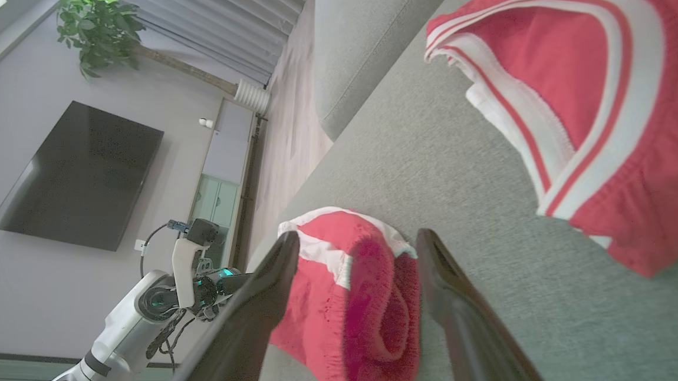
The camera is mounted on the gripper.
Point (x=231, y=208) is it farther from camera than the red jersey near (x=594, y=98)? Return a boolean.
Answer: true
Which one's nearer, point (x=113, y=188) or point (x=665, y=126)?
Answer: point (x=665, y=126)
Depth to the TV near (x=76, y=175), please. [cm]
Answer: approx. 225 centimetres
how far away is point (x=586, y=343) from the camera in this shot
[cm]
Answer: approx. 11 centimetres
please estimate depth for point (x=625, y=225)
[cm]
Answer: approx. 9 centimetres
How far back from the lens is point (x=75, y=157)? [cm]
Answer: approx. 231 centimetres
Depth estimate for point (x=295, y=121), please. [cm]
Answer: approx. 225 centimetres
